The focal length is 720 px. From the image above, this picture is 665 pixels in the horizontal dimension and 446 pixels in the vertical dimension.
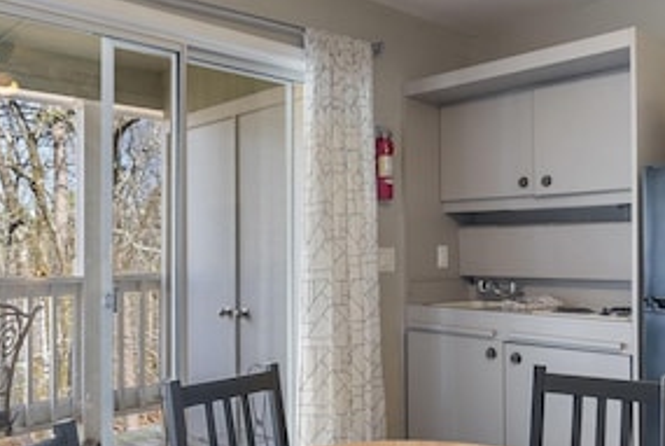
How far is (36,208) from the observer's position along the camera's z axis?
2.64 m

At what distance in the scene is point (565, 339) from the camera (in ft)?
10.1

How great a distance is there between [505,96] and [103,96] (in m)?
1.95

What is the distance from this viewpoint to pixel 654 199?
109 inches

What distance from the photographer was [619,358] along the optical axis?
2.90 metres

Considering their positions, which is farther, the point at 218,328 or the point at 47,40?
the point at 218,328

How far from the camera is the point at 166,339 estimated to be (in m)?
2.92

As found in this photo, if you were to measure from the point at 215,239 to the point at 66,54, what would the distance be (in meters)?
1.14

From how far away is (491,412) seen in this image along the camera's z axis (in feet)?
10.9

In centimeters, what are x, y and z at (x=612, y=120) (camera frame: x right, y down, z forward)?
(125, -45, 320)

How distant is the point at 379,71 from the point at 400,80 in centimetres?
15

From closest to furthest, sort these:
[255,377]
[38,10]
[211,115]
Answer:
[255,377]
[38,10]
[211,115]

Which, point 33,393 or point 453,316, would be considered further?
point 453,316

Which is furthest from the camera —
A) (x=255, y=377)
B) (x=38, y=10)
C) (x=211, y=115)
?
(x=211, y=115)

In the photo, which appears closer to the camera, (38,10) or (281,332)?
(38,10)

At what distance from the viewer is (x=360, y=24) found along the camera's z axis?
3.65m

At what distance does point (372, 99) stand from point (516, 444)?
1768 mm

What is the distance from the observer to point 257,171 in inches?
141

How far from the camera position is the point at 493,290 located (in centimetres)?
396

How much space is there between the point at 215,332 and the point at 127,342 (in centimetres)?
77

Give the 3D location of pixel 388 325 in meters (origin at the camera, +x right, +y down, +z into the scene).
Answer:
(0.29, 0.53, 3.66)

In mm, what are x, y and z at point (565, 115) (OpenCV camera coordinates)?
(1090, -494, 3371)

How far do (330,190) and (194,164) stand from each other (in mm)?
630
